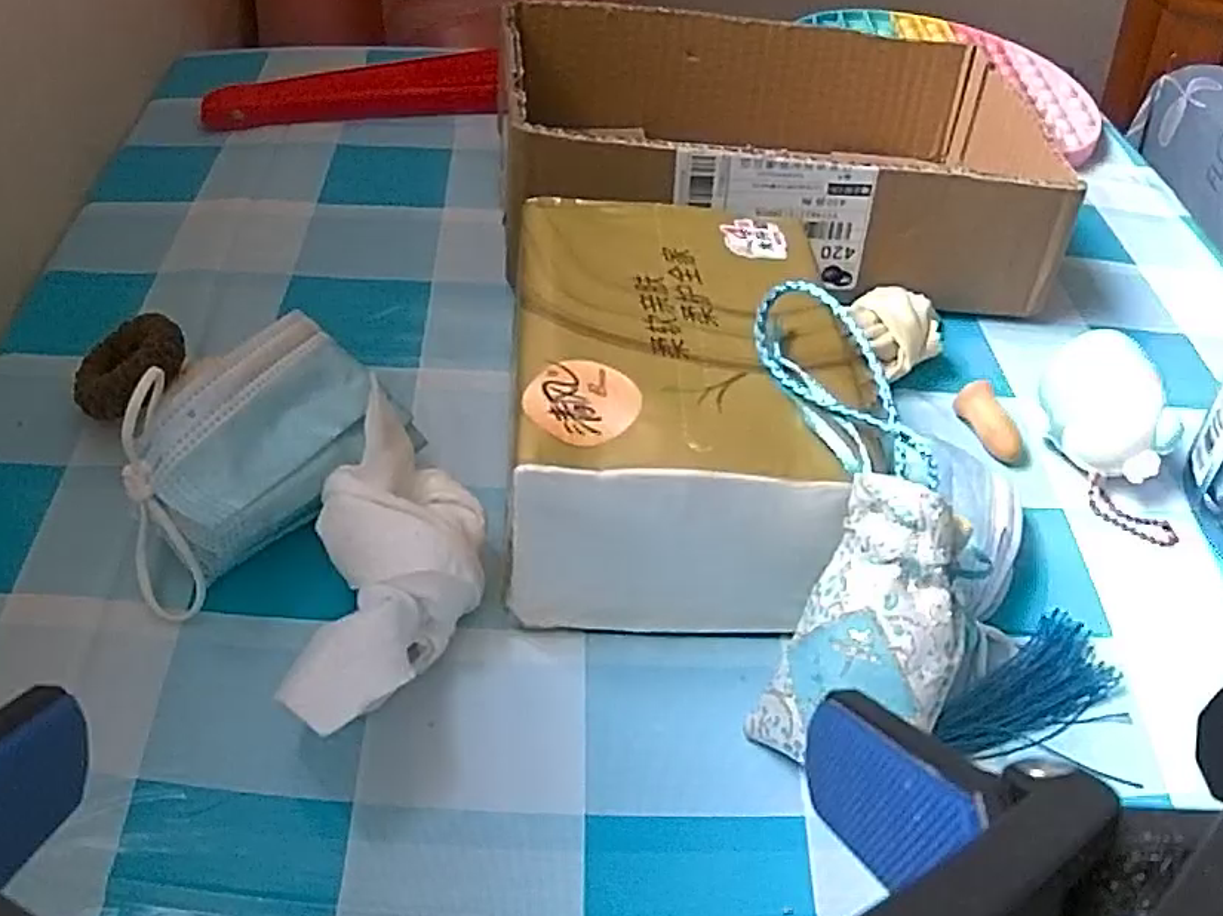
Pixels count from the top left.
Should a person facing the camera turn left to look at the blue face mask?
No

If someone pokes the left side of the blue face mask from the camera's perspective, does it slide farther or closer with respect to the gold tissue pack?
Closer

In a mirrored, selfie-style preview of this shot, which way from the gold tissue pack is the crumpled white tissue: right or left?
Right

In image coordinates where y increases downward, which object has the bigger y value: the blue face mask or the crumpled white tissue?
The crumpled white tissue

